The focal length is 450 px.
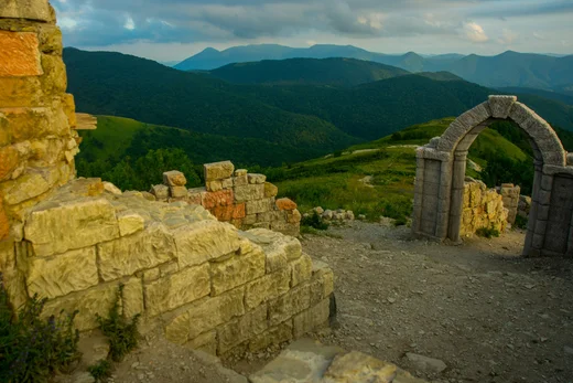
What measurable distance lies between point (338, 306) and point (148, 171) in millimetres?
16571

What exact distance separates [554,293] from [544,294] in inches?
9.3

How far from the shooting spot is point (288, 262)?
628cm

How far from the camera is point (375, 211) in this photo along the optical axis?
1790 cm

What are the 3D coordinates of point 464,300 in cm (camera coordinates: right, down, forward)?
(355, 218, 915)

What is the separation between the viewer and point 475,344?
733 cm

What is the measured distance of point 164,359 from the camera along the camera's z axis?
177 inches

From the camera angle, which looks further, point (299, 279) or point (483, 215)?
point (483, 215)

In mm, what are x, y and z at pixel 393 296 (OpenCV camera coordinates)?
(2148, 2098, 9128)

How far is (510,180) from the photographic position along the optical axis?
25702 millimetres

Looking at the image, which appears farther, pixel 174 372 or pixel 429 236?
pixel 429 236

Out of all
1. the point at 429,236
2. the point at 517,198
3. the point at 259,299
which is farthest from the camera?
the point at 517,198

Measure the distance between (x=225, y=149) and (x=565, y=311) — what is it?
6191 cm

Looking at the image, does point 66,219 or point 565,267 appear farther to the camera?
point 565,267

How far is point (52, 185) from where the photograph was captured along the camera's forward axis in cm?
467

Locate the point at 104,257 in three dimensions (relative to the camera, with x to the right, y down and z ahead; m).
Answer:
(-1.85, 0.67, 4.48)

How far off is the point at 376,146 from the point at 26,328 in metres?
44.9

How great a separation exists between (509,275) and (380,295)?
12.5ft

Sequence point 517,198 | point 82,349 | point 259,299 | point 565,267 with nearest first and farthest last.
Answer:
point 82,349, point 259,299, point 565,267, point 517,198

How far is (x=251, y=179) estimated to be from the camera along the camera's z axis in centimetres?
1262

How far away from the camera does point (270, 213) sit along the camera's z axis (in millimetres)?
13152

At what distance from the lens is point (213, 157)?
64060mm

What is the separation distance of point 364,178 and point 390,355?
21.8 m
